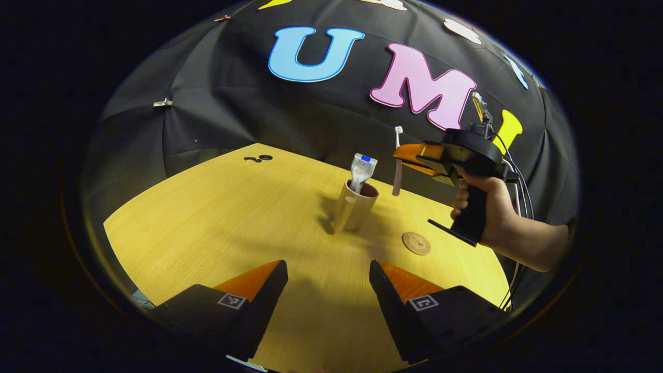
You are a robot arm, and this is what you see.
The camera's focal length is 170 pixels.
Between point [253, 161] and point [356, 252], what's closest to the camera? -> Closer: point [356, 252]
Can you tell me whether point [306, 230] or point [271, 122] is closer to the camera? -> I'd say point [306, 230].
Work out how far point [249, 228] is from the camera's viewpoint. -> 263 millimeters, roughly.
What's the camera's distance to point [360, 188]? -> Somewhere near 317 millimeters.
